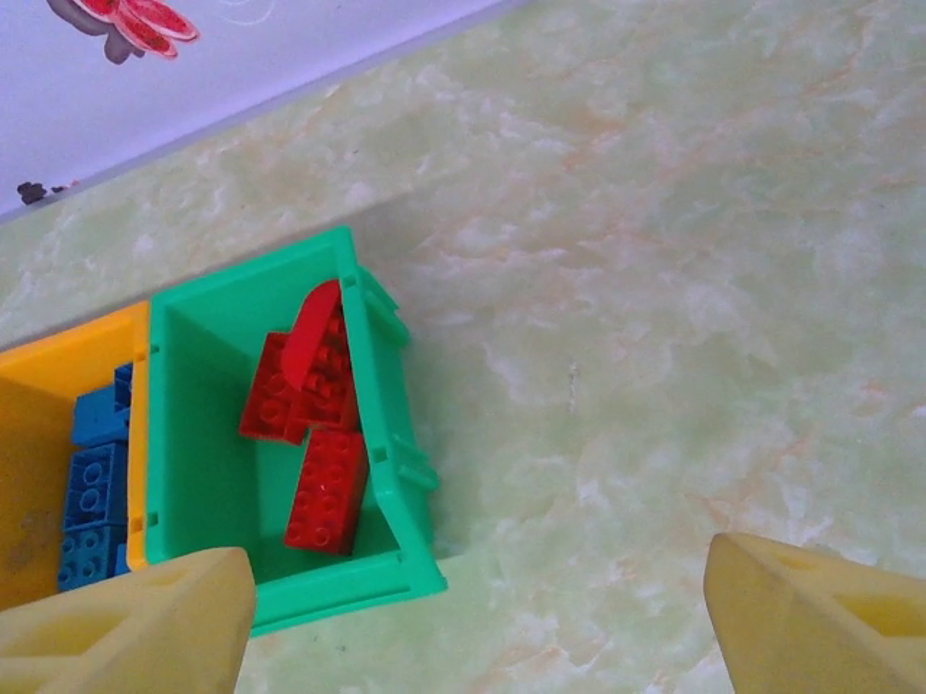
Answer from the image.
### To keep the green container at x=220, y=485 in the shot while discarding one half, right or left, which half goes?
Right

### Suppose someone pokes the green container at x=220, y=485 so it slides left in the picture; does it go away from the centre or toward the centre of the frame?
Away from the centre

